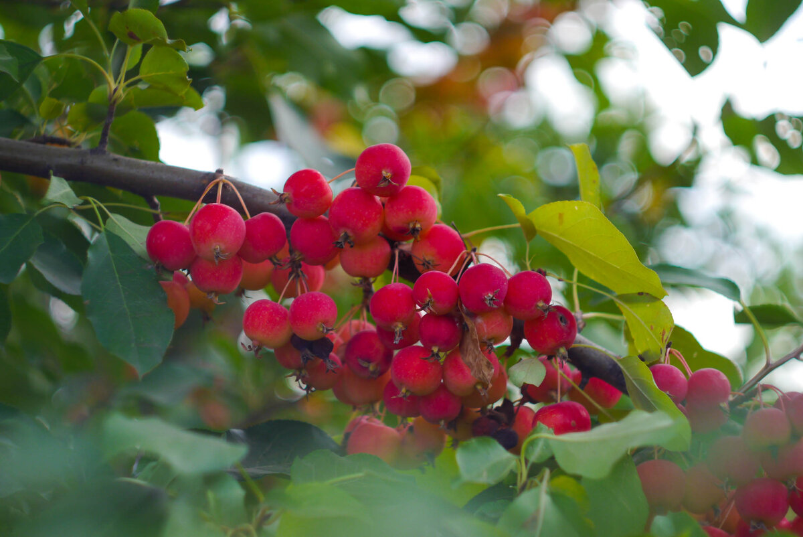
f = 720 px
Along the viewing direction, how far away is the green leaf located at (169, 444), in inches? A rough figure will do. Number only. 8
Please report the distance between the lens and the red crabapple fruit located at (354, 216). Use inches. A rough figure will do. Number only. 11
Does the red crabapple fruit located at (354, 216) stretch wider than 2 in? no
